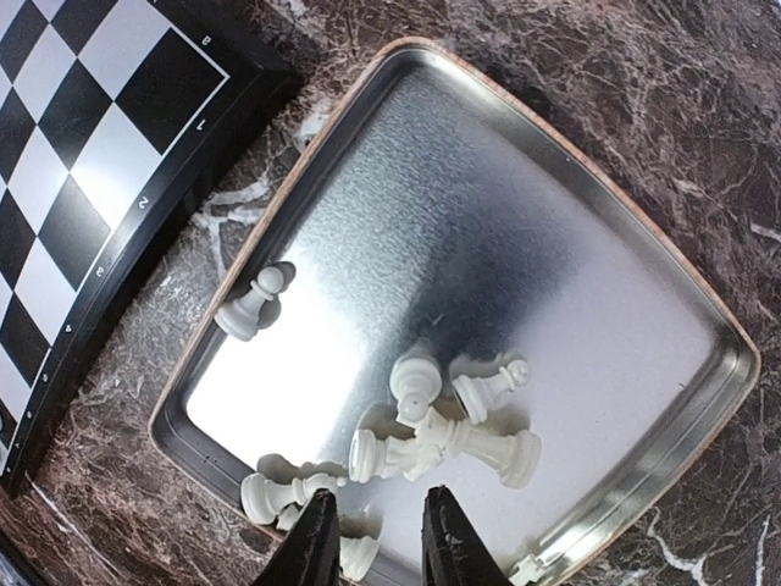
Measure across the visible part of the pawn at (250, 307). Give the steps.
Physical size ≈ 2.5 cm
Edges: (226, 332), (283, 275)
Apparent size = √((283 - 226)² + (332 - 275)²) = 81 px
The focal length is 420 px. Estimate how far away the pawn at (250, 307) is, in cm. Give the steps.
Depth = focal length · physical size / apparent size = 420 · 2.5 / 81 = 13.0 cm
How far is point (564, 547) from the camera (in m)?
0.136
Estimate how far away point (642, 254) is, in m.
0.116
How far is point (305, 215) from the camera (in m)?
0.127
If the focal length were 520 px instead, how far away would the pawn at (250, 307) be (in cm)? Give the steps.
Depth = focal length · physical size / apparent size = 520 · 2.5 / 81 = 16.0 cm
